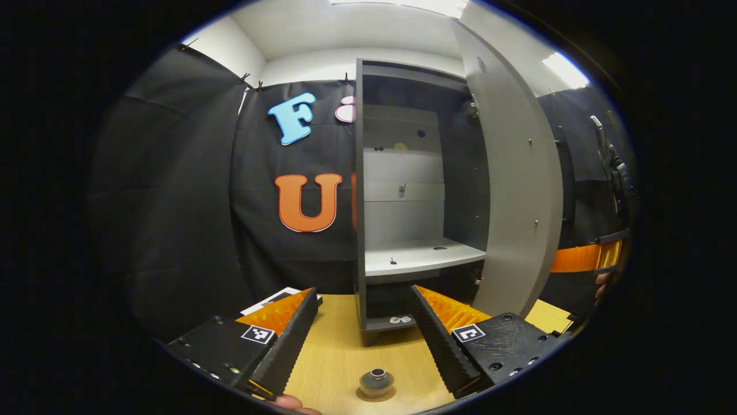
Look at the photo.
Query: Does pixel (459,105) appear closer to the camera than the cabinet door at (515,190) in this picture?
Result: no
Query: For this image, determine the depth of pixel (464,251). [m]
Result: 0.464
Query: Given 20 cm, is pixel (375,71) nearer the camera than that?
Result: no
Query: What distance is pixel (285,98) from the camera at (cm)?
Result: 79.1
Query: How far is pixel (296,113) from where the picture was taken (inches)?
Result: 31.6
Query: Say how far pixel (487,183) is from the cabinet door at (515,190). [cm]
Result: 10.5
